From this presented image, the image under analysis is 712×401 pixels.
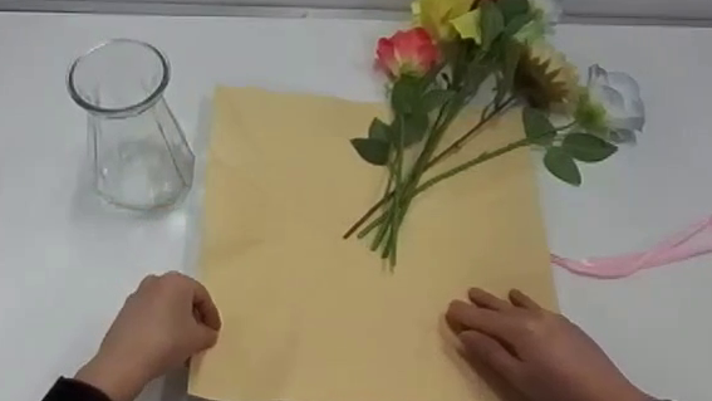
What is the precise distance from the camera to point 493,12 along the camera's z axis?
0.803m

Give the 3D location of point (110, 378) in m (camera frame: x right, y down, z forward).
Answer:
(-0.175, 0.127, 0.467)

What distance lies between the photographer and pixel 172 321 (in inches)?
20.73

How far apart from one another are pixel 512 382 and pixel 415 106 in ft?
1.061

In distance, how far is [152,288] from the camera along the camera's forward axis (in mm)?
548

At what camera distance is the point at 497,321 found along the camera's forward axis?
2.055ft

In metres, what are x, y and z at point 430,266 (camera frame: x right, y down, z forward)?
(0.075, 0.067, 0.713)

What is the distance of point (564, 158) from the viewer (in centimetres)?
80.0

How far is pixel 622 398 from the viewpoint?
55.8cm

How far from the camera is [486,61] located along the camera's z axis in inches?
31.61

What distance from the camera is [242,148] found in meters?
0.734

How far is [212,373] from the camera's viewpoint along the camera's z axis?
602 mm

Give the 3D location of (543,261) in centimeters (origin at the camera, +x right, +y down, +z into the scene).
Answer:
(19.3, 6.2, 73.3)
